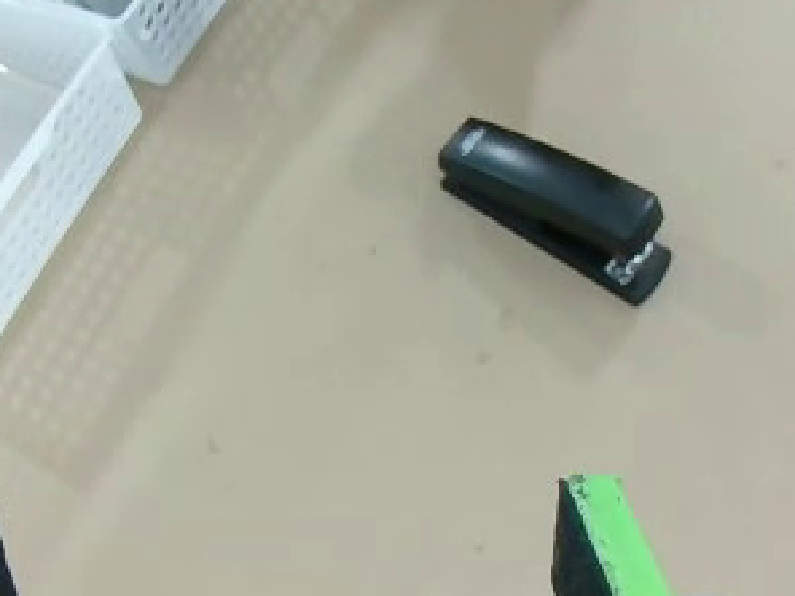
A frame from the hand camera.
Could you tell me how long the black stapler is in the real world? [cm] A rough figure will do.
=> 12cm
